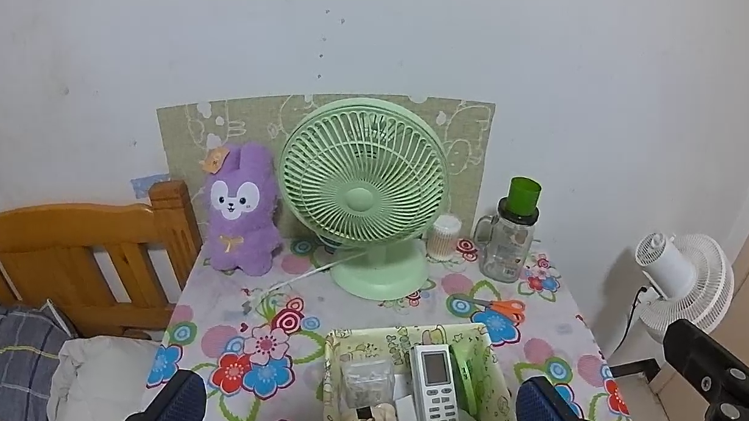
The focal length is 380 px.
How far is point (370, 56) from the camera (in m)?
0.53
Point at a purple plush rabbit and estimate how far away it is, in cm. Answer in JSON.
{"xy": [239, 219], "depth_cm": 59.8}
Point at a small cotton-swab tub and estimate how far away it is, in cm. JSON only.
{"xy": [446, 237], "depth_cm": 66.0}
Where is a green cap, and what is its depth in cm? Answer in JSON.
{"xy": [524, 196], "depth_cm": 54.6}
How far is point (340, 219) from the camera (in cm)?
47.8
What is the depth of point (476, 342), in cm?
45.0
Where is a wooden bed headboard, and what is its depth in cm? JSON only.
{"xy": [74, 255], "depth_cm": 70.2}
